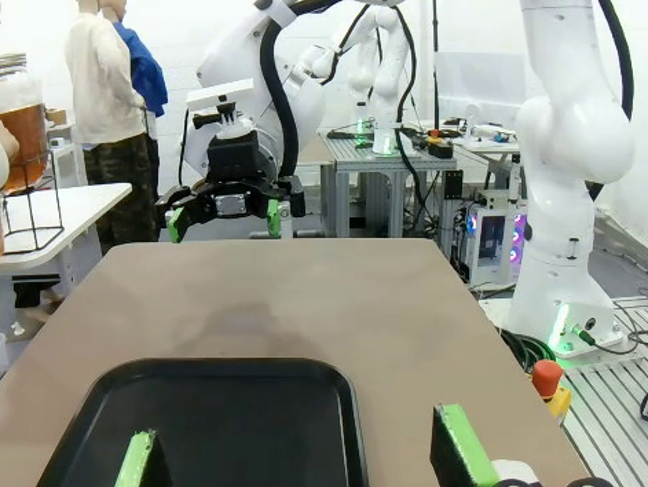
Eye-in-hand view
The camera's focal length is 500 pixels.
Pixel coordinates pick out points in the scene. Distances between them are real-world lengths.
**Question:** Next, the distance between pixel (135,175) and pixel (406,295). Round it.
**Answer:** 183 centimetres.

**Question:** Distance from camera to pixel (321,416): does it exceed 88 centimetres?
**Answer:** Nope.

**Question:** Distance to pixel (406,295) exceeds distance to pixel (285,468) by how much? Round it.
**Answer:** 30 centimetres.

